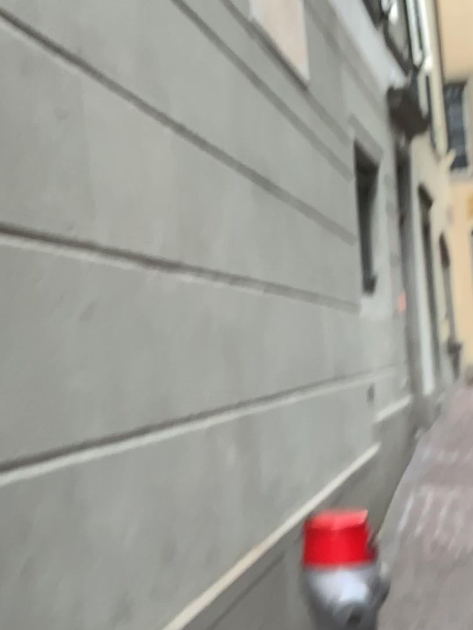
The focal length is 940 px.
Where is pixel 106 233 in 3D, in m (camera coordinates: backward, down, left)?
(-2.13, -0.19, 0.29)

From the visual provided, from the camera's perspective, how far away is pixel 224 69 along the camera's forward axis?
10.9 feet

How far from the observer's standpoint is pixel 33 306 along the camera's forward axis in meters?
1.75

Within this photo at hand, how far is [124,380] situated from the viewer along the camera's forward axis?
2122 mm

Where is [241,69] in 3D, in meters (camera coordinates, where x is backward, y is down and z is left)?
(-3.58, -0.94, -0.02)

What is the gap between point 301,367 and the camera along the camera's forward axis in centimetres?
397

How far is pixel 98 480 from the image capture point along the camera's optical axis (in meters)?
1.93

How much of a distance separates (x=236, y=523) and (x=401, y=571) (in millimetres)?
2020

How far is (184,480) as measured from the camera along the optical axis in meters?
2.45

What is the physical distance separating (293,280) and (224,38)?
1081mm

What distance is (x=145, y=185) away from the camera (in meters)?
2.42

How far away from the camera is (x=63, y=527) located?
5.72 feet

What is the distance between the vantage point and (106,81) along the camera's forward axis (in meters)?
2.23

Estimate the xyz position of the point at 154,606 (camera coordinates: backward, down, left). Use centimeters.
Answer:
(-213, 67, 19)
